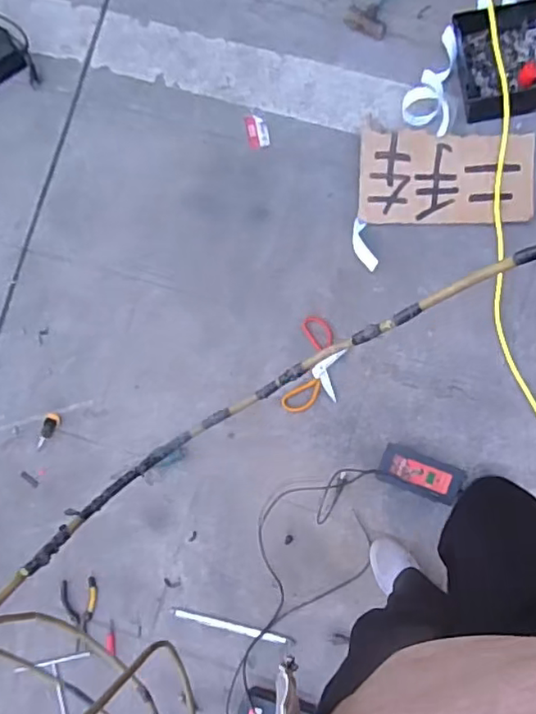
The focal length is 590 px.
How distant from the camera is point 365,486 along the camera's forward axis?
1.264 metres

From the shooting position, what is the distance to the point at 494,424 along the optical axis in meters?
1.243

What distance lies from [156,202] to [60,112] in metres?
0.333

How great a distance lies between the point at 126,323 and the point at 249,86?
0.623 metres

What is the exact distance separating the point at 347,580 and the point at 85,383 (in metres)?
0.736

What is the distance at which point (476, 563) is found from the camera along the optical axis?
25.48 inches

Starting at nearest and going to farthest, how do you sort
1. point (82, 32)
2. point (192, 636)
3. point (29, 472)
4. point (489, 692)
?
1. point (489, 692)
2. point (192, 636)
3. point (29, 472)
4. point (82, 32)

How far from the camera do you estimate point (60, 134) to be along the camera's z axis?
160.2 centimetres

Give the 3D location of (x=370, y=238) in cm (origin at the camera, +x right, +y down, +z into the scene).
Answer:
(24.0, -25.3, 139.8)

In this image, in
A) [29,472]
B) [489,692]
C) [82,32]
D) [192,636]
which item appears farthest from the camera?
[82,32]

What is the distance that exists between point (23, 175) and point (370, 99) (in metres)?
0.816

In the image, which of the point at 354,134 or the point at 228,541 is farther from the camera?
the point at 354,134

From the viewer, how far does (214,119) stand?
1.544 metres

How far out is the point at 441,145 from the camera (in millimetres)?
1405

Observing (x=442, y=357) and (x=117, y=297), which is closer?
(x=442, y=357)

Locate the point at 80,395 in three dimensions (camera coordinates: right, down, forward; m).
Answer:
(-0.411, 0.103, 1.422)

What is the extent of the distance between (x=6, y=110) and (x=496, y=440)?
53.85 inches

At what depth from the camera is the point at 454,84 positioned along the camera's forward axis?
4.680 ft

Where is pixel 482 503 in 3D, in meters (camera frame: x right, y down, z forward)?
(0.269, 0.185, 0.698)

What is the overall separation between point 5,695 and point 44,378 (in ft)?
2.233

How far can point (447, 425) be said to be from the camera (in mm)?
1266

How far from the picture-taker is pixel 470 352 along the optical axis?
1296mm

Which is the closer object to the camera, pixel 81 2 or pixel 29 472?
pixel 29 472
